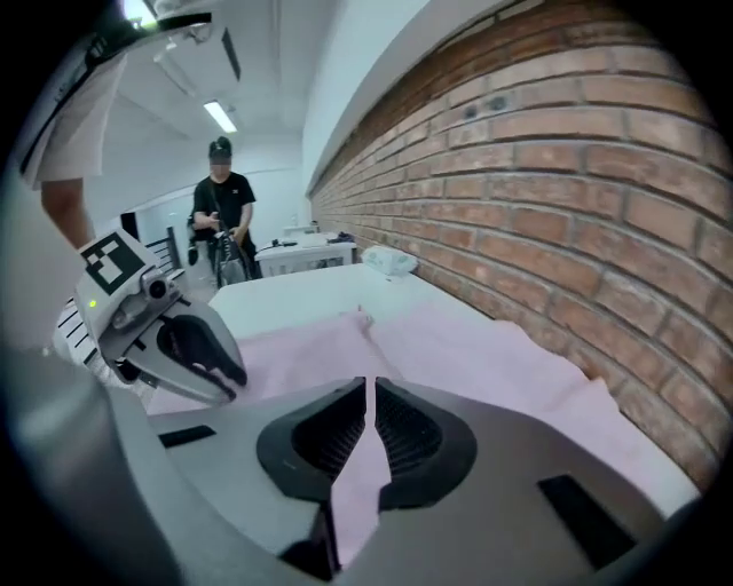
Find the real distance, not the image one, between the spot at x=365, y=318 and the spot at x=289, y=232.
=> Approx. 3.048 metres.
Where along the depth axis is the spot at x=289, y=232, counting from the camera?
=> Approx. 2.752 metres.
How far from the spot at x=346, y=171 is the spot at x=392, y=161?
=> Approx. 0.647 metres.
